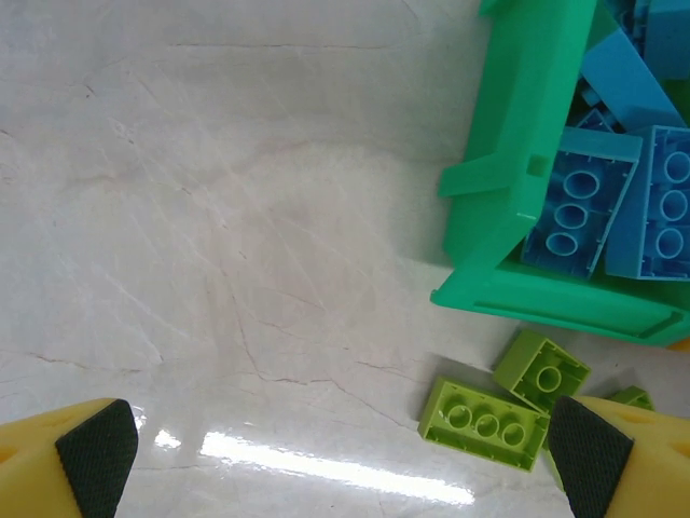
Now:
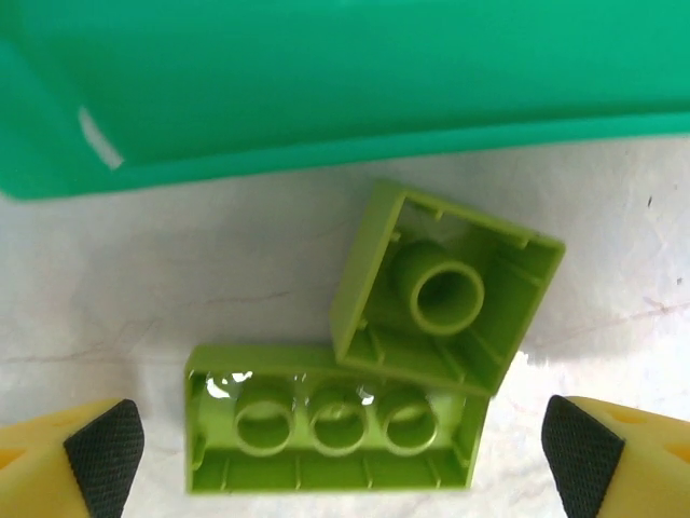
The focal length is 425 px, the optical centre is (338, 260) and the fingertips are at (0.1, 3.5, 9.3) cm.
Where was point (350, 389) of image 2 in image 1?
[491, 411]
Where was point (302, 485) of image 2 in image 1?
[466, 448]
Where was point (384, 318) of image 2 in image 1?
[527, 380]
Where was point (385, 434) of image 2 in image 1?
[502, 436]
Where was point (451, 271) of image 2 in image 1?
[551, 369]
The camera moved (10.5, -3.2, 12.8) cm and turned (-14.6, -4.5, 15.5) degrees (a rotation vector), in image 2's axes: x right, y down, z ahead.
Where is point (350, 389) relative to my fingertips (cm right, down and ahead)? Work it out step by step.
Match in image 1: (491, 411)
Lens distortion: small
With the camera's turn undone = (491, 411) rotated by (14.6, 4.5, -15.5) degrees = (543, 252)
Parallax in x = 543 - 350 = 193 px
Pixels from centre = 543 - 338 = 205 px
Depth = (focal length * move right - pixels from centre * move ahead) / parallax = (425 * 10.5 - 205 * 12.8) / 193 = (4462.5 - 2624) / 193 = 1838.5 / 193 = 9.5 cm
Right of the camera = (x - centre x) * depth / focal length = (350 - 338) * 9.5 / 425 = 0.3 cm
Down from the camera = (y - centre y) * depth / focal length = (389 - 260) * 9.5 / 425 = 2.9 cm
From the fingertips = (right, down, depth) - fingertips = (0.3, 2.9, 9.5) - (0.1, 3.5, 9.3) = (0.2, -0.6, 0.2) cm
Between the fingers? yes
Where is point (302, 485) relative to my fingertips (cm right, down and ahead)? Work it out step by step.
Match in image 1: (466, 448)
Lens distortion: small
With the camera's turn undone = (466, 448) rotated by (14.6, 4.5, -15.5) degrees = (524, 291)
Parallax in x = 524 - 302 = 222 px
Pixels from centre = 524 - 338 = 186 px
Depth = (focal length * move right - pixels from centre * move ahead) / parallax = (425 * 10.5 - 186 * 12.8) / 222 = (4462.5 - 2380.8) / 222 = 2081.7 / 222 = 9.4 cm
Right of the camera = (x - centre x) * depth / focal length = (302 - 338) * 9.4 / 425 = -0.8 cm
Down from the camera = (y - centre y) * depth / focal length = (485 - 260) * 9.4 / 425 = 5.0 cm
From the fingertips = (right, down, depth) - fingertips = (-0.8, 5.0, 9.4) - (0.1, 3.5, 9.3) = (-0.9, 1.5, 0.1) cm
Between the fingers? maybe
